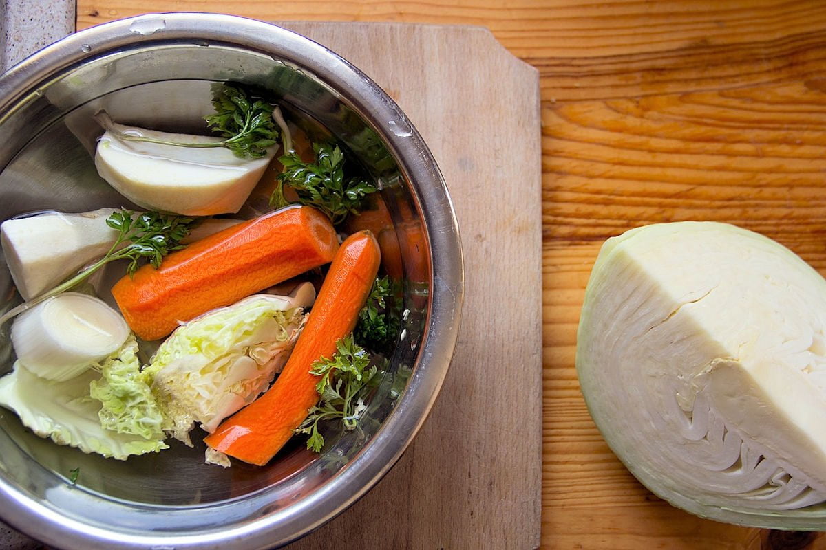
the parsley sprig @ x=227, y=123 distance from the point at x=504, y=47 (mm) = 164
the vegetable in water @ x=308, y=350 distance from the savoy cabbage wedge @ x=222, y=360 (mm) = 43
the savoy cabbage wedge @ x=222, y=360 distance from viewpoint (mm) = 467
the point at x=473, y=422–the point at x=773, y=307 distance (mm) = 167
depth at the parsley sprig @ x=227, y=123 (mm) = 474
